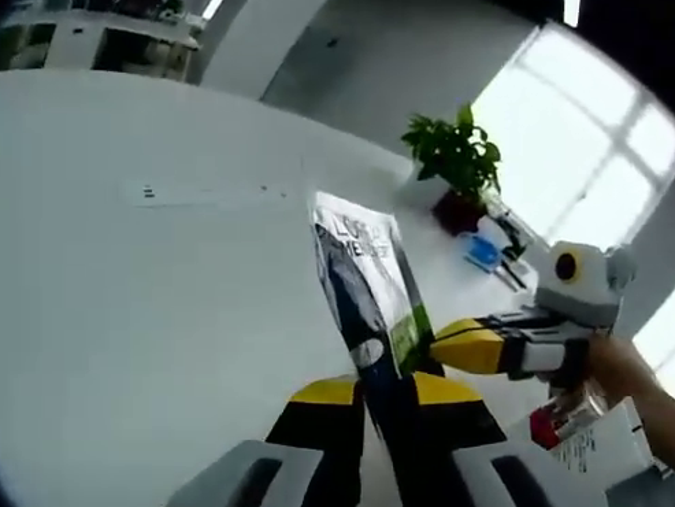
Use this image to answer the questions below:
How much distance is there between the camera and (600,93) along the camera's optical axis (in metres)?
1.341

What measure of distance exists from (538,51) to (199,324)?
2.847 m

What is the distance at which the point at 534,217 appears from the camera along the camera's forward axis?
6.191 feet

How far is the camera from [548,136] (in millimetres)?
1705

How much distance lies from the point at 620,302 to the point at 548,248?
217.8cm

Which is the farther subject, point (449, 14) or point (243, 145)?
point (449, 14)

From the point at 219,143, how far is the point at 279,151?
0.529ft

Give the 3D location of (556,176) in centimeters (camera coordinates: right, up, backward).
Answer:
(168.1, 61.4, -173.0)

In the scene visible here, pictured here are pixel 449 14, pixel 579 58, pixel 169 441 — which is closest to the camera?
pixel 169 441

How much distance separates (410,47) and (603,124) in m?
1.843

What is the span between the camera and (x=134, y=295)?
0.201m

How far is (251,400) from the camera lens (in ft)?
0.642

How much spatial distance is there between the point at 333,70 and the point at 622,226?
3039 millimetres

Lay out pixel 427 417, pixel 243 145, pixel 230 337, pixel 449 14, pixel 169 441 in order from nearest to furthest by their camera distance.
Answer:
pixel 427 417
pixel 169 441
pixel 230 337
pixel 243 145
pixel 449 14

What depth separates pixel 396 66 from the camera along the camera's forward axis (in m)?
2.236

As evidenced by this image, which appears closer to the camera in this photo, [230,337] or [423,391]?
[423,391]

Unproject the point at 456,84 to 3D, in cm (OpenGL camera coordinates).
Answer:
(96.1, 144.3, -200.6)

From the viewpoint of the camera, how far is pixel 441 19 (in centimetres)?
191.7

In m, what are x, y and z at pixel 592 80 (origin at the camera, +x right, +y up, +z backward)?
(2.021, 1.460, -1.353)

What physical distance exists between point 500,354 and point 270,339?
190 millimetres

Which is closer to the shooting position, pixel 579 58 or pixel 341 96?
pixel 579 58

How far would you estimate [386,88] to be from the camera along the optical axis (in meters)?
2.326

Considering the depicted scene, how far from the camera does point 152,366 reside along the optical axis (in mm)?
170
